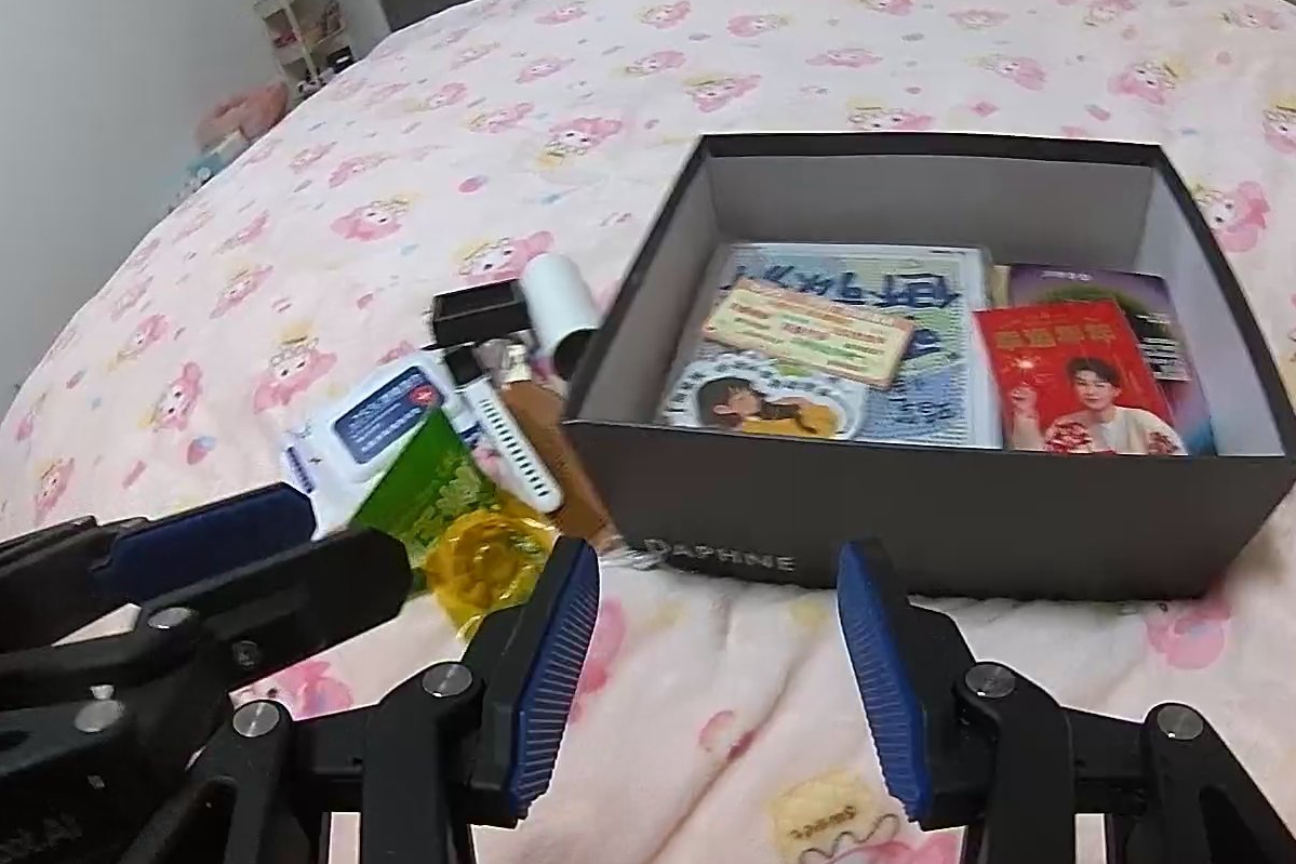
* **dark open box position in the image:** (x=942, y=517)
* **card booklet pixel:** (x=833, y=344)
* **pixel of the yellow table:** Not found.
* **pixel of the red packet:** (x=1082, y=385)
